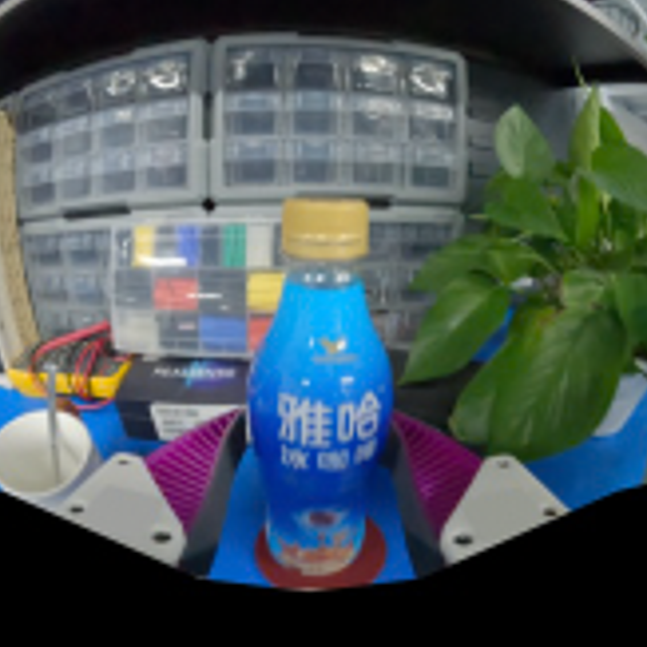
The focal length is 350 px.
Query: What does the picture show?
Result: A blue bottle with a gold cap stands between the purple-ribbed fingers of a gripper, with storage drawers and a leafy plant around it.
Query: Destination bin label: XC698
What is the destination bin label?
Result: XC698
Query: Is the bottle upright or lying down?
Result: The bottle is standing upright.
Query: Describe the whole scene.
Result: A blue bottle with white Chinese characters stands on a blue surface between two gripper fingers. A white cup is on the left and a green leafy plant is on the right. Behind them are gray storage units with clear drawers and a case with colorful compartments.
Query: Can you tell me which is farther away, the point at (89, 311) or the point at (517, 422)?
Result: the point at (89, 311)
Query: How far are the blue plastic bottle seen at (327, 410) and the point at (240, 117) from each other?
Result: approx. 0.306 meters
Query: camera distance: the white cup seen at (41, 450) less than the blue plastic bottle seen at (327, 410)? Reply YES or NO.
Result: NO
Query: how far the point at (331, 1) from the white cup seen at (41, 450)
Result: approx. 0.510 meters
